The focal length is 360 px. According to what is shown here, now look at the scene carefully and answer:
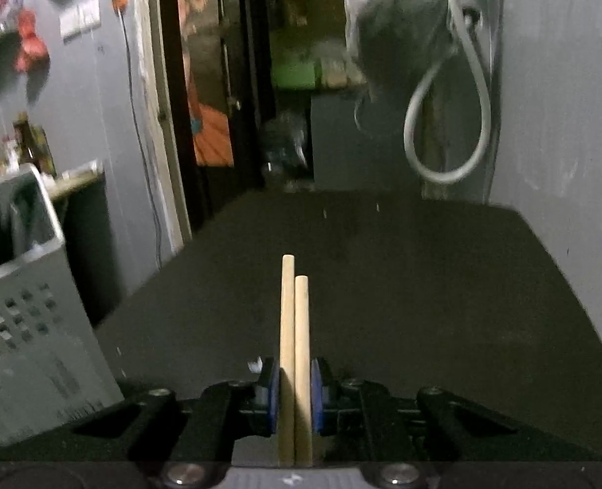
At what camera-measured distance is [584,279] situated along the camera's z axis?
0.291 meters

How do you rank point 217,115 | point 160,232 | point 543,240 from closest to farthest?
point 543,240, point 160,232, point 217,115

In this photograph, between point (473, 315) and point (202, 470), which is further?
point (473, 315)

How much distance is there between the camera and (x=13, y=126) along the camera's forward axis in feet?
3.310

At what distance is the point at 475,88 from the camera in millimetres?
608

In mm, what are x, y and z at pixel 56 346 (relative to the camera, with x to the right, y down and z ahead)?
(-131, 52, 157)

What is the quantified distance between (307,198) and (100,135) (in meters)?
0.781

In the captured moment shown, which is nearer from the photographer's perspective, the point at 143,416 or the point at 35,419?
the point at 143,416

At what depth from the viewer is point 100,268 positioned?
3.971 ft

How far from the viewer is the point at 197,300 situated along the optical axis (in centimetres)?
35.1

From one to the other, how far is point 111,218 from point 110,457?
1.211m

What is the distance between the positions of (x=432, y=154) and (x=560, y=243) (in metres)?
0.480

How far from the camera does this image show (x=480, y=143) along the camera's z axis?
0.659m

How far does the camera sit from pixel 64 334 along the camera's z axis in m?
0.160

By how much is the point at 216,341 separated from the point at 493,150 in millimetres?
663

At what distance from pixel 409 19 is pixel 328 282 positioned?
0.499 metres

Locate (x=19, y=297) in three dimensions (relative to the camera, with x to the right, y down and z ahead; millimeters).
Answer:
(-137, 22, 137)

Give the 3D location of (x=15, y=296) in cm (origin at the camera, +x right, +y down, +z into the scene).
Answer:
(-13.9, 2.2, 13.6)

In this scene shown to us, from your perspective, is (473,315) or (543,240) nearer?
(473,315)

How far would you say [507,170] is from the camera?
0.588 m

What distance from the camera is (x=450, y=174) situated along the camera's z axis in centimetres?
71.1

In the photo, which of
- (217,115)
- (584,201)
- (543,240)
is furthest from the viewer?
(217,115)

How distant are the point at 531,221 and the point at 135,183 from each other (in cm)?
102.0
